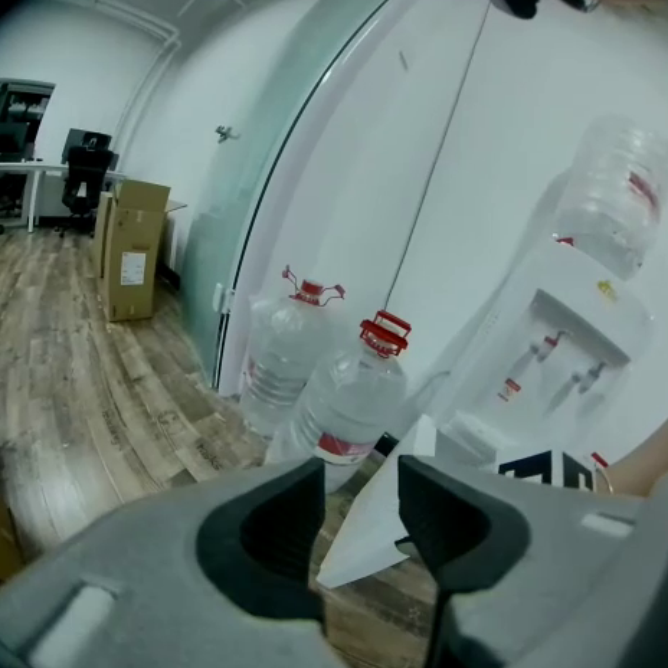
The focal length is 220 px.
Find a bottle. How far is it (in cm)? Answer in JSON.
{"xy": [351, 398], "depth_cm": 47.2}
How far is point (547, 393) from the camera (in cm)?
36.3
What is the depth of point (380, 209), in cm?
64.3
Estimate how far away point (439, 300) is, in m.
0.643
